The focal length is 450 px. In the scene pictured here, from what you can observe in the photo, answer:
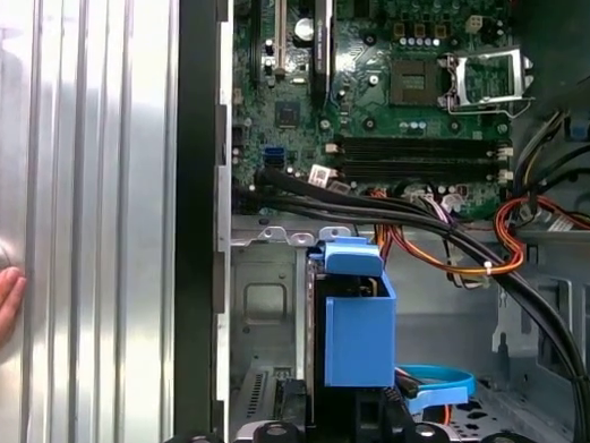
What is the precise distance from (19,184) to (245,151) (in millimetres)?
203

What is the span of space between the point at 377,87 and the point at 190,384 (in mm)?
287

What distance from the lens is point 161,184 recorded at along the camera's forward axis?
40.4 cm

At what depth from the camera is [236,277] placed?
15.71 inches

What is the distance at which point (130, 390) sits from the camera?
0.40 meters

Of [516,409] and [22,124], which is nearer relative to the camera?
[516,409]

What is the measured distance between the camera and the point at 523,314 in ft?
1.13

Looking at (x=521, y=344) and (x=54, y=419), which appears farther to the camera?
(x=54, y=419)

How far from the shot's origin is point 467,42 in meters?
0.39

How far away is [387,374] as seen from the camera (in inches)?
5.00

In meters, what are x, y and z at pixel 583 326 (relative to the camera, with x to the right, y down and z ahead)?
(0.191, 0.070, 0.285)

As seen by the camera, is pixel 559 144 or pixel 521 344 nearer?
pixel 521 344

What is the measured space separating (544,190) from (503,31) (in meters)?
0.15

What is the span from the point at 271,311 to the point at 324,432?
0.873ft

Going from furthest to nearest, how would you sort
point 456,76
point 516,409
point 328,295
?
point 456,76 → point 516,409 → point 328,295

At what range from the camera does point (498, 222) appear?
356mm

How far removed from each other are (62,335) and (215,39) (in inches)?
12.06

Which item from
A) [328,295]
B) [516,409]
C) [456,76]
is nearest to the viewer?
[328,295]

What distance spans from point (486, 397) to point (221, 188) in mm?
291

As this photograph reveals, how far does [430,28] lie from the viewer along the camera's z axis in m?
0.39

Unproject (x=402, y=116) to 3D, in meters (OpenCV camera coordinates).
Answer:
(0.095, -0.093, 0.389)

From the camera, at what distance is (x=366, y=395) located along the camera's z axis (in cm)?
13.0

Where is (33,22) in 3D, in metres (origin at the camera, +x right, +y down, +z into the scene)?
(-0.234, -0.178, 0.407)
